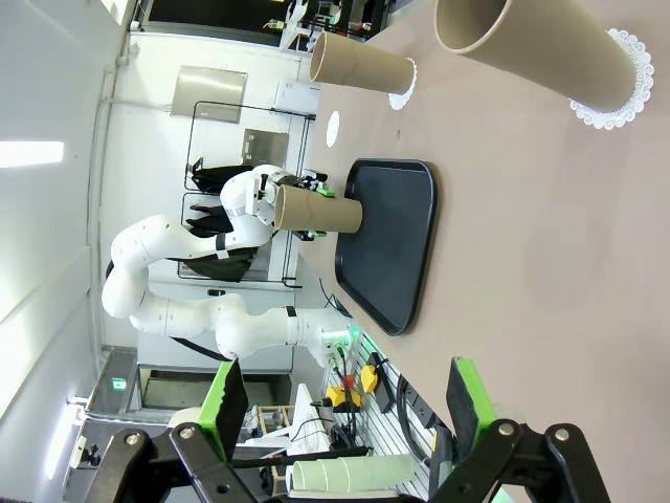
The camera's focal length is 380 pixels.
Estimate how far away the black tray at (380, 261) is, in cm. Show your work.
Physical size ≈ 26.4 cm
Edges: (372, 317), (396, 160)
Size in the image = √((396 - 372)² + (317 - 160)²) = 159 px
Depth = focal length × physical size / size in the image = 380 × 26.4 / 159 = 63.1 cm
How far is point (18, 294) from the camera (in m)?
2.025
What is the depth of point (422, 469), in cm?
70.6
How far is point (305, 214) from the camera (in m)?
0.688
